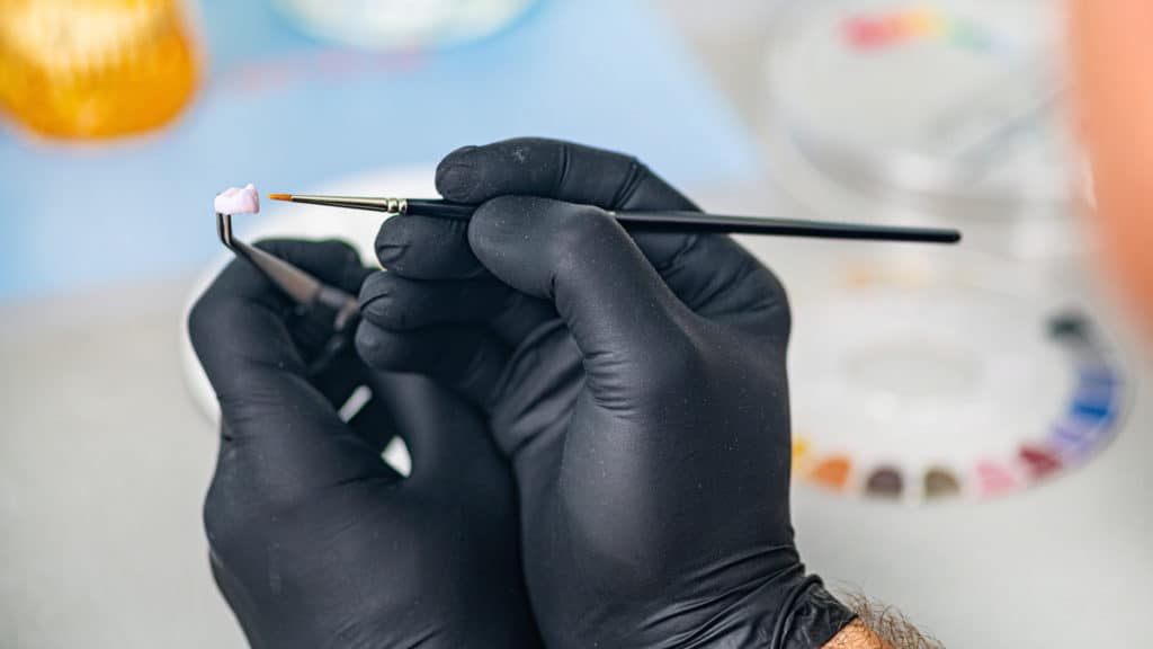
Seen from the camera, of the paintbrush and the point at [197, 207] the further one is the point at [197, 207].
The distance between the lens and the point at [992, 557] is 63.3 cm.
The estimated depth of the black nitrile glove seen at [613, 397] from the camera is 49.6 cm.
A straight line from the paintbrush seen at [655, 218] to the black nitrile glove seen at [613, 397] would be 5.6 cm long.
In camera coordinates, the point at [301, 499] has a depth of 51.9 cm.
